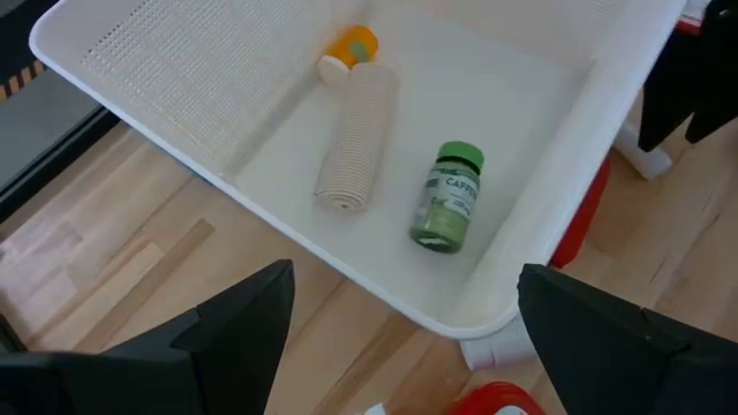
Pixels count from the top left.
left or right of the gripper, the beige roll?
Answer:
Left
Relative to my fingertips, how far to the side is the green bottle?
Answer:
2.2 inches to the right
What distance along the pointing axis separates the jaws from the beige roll?
Answer:
11.3 inches
